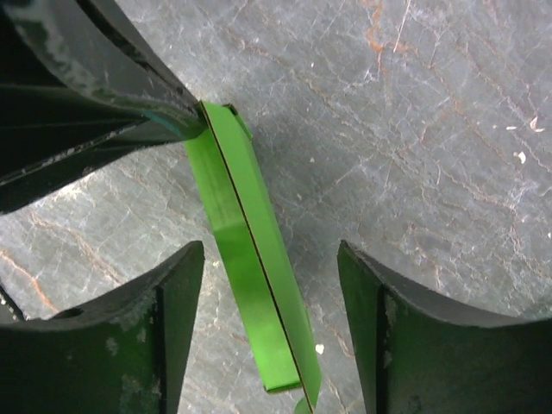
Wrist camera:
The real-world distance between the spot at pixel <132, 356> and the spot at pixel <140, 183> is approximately 16.4cm.
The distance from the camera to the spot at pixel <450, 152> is 23.8cm.
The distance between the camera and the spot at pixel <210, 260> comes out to 23.1cm.
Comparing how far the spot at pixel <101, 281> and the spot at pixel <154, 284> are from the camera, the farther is the spot at pixel <101, 281>.
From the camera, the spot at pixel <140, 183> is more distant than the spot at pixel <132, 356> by 14.5cm.
